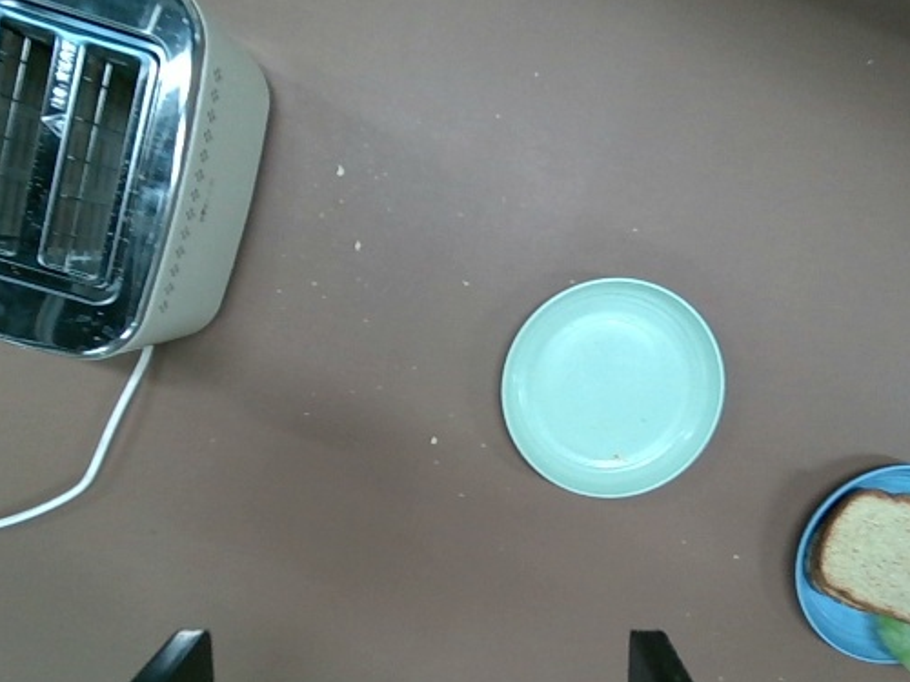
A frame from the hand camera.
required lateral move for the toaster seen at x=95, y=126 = left
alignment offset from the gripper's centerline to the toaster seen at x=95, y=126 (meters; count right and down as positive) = (-0.223, -0.195)
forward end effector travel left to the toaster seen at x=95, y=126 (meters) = 0.290
